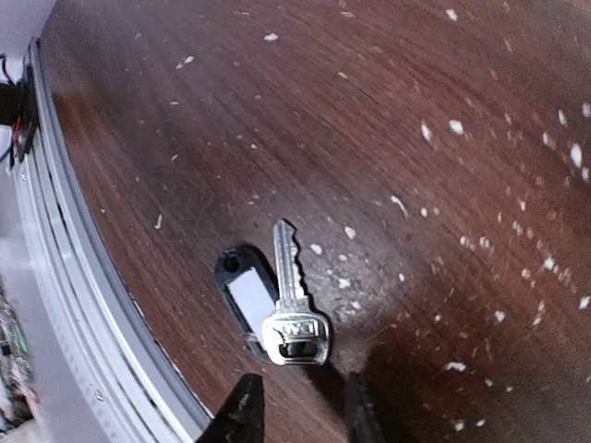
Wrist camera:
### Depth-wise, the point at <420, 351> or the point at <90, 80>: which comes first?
the point at <420, 351>

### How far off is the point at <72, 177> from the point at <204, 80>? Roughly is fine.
about 17 cm

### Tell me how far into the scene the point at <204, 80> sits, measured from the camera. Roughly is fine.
about 13 cm

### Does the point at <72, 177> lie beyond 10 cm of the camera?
yes

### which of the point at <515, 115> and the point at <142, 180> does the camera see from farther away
the point at <142, 180>

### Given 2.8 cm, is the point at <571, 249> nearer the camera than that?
no

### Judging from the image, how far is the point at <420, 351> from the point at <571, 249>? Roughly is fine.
about 6 cm

